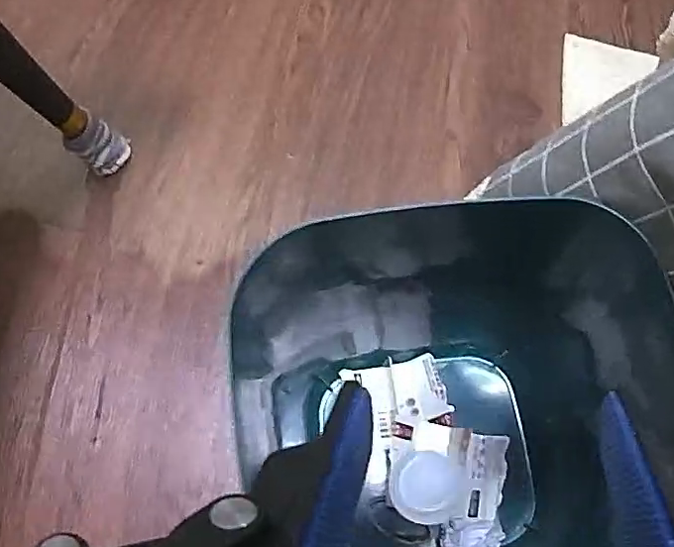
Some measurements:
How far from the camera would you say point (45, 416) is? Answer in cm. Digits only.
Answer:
55.2
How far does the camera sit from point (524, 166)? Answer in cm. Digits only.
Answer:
36.9
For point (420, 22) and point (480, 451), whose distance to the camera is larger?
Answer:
point (420, 22)
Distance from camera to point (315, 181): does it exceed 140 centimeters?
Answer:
no
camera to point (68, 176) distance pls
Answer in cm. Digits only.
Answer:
64.0
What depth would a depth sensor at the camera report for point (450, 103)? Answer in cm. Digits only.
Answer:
65.9
